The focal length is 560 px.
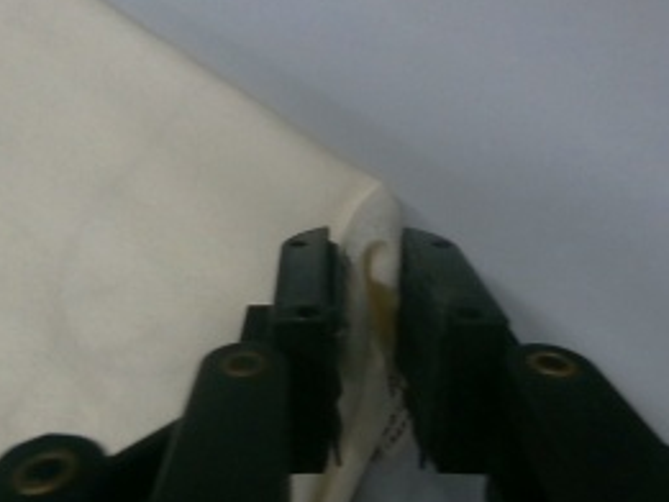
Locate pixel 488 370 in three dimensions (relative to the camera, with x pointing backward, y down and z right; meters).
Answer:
(-0.074, 0.016, 0.020)

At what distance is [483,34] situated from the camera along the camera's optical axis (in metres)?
0.153

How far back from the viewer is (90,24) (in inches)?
5.95

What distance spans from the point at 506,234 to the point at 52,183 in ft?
0.353

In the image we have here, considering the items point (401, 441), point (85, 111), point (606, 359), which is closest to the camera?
point (401, 441)

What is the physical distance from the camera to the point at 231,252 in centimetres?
12.4

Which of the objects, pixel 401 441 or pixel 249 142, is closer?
pixel 401 441

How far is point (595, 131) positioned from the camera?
14.1cm

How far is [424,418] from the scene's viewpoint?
79 millimetres

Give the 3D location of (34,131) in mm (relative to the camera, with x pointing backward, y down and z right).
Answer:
(-136, -30, -75)

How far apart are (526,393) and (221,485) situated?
3.6cm

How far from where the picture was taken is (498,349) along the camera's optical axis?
74mm

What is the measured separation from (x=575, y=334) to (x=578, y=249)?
0.066 feet

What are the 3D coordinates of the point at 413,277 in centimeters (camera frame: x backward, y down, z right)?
(-8.8, 0.4, 1.2)

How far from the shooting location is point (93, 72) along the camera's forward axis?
0.144 m

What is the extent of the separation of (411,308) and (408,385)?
0.46 inches

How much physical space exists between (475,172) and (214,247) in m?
0.064

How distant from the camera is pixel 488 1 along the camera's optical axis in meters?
0.159

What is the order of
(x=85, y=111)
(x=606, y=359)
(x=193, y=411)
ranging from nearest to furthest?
(x=193, y=411)
(x=606, y=359)
(x=85, y=111)

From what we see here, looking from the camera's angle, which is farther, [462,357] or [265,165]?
[265,165]

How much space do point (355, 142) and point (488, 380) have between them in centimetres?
7.9

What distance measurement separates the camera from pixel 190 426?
0.059 meters

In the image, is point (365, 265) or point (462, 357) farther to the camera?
point (365, 265)
